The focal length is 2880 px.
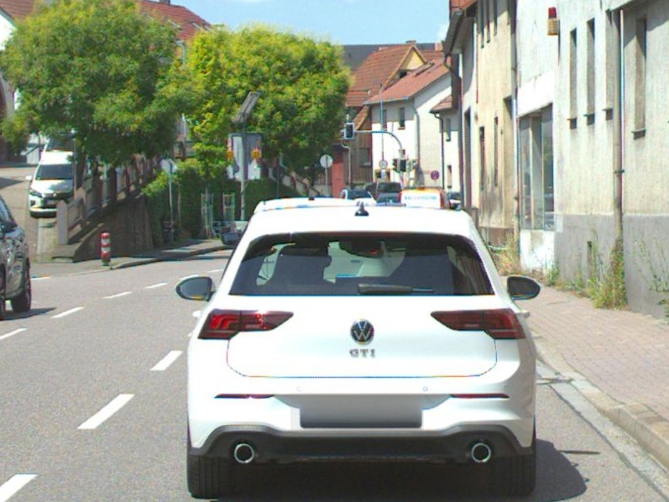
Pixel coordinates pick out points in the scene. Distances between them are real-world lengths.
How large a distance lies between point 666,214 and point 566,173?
1499cm

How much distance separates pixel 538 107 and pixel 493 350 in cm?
3786

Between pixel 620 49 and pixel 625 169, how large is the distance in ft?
5.38

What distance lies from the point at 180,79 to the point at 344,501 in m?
66.1

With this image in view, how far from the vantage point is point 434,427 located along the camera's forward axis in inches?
529

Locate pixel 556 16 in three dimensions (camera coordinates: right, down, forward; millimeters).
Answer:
(3480, -3672, 45181)

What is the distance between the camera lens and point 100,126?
78.5m

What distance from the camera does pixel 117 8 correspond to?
78.8 m

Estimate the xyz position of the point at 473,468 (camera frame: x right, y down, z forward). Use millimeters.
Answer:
(665, 1037, 13842)

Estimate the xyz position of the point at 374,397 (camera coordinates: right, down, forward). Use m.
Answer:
(0.19, 0.68, 13.45)

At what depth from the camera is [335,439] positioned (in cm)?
1346

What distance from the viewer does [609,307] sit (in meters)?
32.1

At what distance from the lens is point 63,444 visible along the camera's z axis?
57.0ft

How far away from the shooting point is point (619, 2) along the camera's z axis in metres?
35.7

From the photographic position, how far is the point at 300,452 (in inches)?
531

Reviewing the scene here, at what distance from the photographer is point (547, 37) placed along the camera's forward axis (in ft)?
153

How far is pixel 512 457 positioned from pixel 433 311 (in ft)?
2.53
